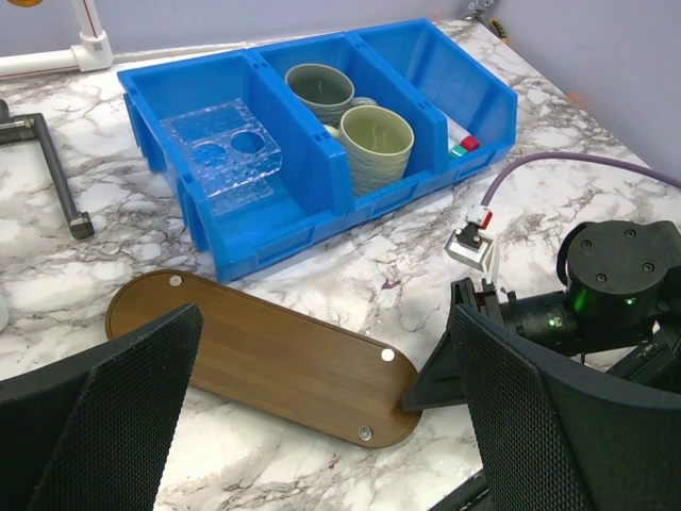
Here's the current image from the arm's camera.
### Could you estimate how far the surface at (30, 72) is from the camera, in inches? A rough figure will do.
22 in

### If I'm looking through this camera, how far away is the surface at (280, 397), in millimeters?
373 mm

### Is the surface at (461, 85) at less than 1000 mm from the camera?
yes

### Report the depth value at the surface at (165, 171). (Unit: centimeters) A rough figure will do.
50 cm

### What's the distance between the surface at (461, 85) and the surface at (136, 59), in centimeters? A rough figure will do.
50 cm

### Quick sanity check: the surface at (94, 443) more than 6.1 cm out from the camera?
yes

